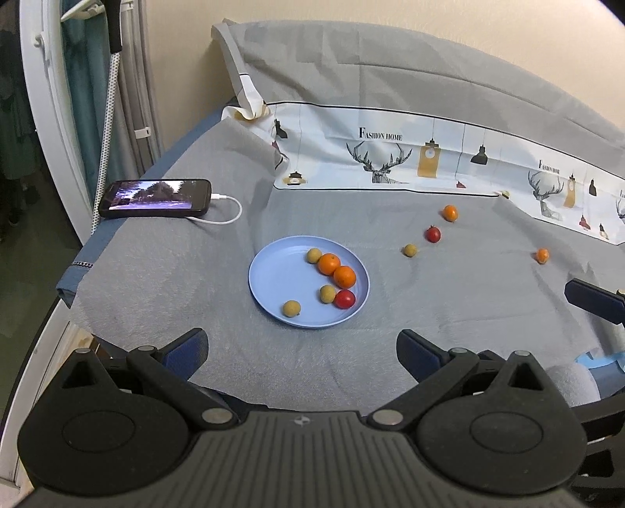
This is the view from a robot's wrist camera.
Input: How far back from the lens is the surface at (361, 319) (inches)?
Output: 17.5
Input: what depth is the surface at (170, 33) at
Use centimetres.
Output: 68.2
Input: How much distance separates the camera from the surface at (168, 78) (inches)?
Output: 31.8
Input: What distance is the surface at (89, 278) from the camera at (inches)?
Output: 9.9
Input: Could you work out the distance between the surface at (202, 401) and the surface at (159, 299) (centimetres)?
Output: 25.2
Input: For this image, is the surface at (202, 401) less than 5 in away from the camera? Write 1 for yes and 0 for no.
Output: 1
